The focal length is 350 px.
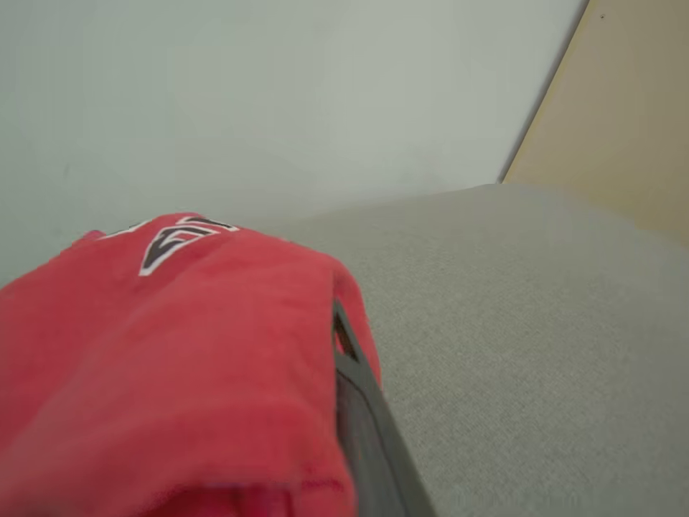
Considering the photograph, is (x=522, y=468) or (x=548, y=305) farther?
(x=548, y=305)

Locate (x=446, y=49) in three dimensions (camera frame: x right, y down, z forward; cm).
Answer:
(18.9, -39.0, 69.6)

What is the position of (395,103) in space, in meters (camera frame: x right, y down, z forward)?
(0.091, -0.289, 0.686)

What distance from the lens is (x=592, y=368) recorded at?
0.26 metres

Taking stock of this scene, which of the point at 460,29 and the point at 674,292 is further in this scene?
the point at 460,29

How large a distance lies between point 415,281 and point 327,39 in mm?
424

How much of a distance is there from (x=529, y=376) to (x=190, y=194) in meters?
0.50

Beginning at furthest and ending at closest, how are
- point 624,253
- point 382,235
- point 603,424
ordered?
1. point 624,253
2. point 382,235
3. point 603,424

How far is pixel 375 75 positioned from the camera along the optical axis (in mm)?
625

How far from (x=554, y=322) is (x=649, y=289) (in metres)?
0.17

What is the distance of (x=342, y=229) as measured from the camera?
15.16 inches

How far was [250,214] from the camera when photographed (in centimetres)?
61.6

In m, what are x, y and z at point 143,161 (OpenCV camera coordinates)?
(-0.277, -0.133, 0.463)

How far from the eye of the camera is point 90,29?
363 millimetres

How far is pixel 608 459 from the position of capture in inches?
7.68

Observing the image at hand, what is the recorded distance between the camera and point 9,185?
1.240ft

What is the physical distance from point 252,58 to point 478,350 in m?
0.47

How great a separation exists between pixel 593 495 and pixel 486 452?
5.6 cm

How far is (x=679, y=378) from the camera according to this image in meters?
0.27

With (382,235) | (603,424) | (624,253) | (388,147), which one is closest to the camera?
(603,424)

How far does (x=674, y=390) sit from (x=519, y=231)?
0.762ft

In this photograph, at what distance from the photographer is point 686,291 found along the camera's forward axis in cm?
39.7

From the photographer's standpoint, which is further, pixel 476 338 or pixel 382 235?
pixel 382 235
